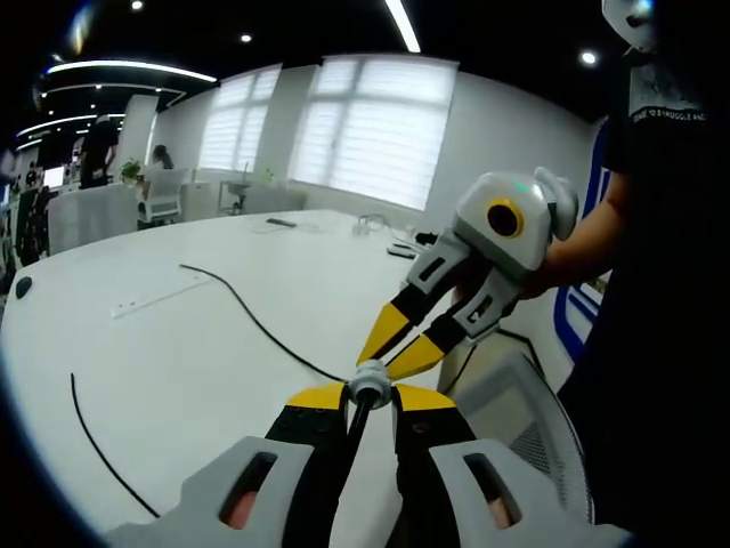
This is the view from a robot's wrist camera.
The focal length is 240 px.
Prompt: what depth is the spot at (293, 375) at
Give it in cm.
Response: 35.1 cm

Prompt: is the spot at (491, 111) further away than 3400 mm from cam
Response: Nope

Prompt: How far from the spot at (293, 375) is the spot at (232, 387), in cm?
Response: 10.4 cm

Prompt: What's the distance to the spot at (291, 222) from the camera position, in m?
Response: 1.354 m

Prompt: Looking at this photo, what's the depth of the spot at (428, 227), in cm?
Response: 238.7 cm

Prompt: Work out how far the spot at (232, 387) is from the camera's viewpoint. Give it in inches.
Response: 11.2 in

